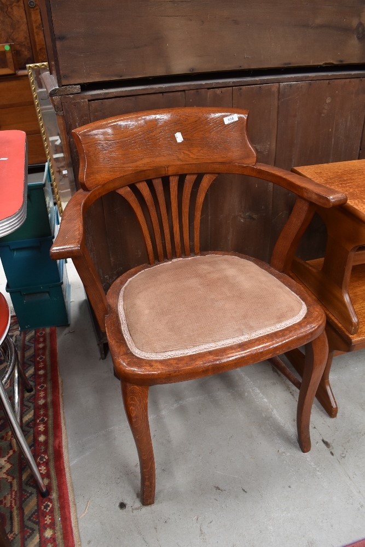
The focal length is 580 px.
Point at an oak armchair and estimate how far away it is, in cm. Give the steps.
Location: (188, 280)
Endpoints: (147, 113), (303, 449)
Apparent size = sqrt((303 - 147)**2 + (449 - 113)**2) = 370 px
Real size ~ 81.4 cm
Distance = focal length * real size / apparent size = 580 * 81.4 / 370 = 127.6 cm
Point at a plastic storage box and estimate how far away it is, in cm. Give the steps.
Location: (42, 303)
Endpoints: (16, 316), (69, 290)
Apparent size = sqrt((69 - 16)**2 + (316 - 290)**2) = 59 px
Real size ~ 18.1 cm
Distance = focal length * real size / apparent size = 580 * 18.1 / 59 = 177.9 cm
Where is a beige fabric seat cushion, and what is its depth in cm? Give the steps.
Location: (202, 305)
Endpoints: (120, 315), (297, 297)
Apparent size = sqrt((297 - 120)**2 + (315 - 297)**2) = 178 px
Real size ~ 37.1 cm
Distance = focal length * real size / apparent size = 580 * 37.1 / 178 = 120.9 cm
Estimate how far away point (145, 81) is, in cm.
143.0
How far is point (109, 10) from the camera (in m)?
1.297
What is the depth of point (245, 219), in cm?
164.7
